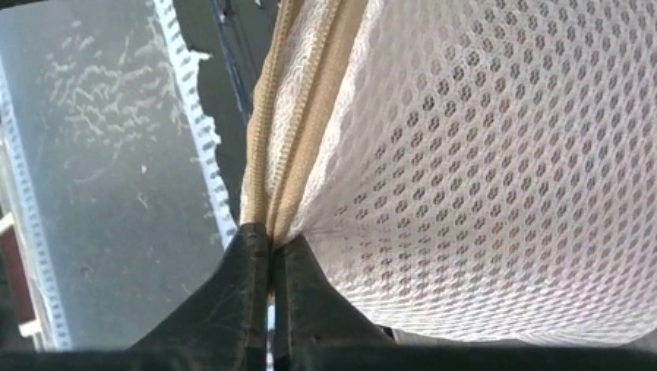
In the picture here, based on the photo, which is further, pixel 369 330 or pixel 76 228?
pixel 76 228

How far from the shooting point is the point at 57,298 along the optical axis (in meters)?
0.69

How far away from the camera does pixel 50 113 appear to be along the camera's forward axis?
2.113 feet

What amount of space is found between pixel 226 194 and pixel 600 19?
347 mm

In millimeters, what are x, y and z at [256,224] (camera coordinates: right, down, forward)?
(-15, 8, 132)

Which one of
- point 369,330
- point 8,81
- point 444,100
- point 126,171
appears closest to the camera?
point 369,330

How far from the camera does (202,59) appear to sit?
1.469 ft

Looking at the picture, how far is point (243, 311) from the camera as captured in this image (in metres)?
0.09

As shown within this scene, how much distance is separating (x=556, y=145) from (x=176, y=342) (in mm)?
90

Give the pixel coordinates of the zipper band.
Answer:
(319, 29)

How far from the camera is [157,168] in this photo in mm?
512

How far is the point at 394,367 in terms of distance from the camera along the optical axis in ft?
0.12

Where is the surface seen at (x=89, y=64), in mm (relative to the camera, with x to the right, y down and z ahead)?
(-221, -112, 569)

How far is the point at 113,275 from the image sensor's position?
59.5cm

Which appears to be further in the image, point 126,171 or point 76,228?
point 76,228

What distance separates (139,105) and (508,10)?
43.8 centimetres

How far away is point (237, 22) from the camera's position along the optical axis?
42.2 centimetres

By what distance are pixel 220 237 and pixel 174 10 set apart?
173 millimetres
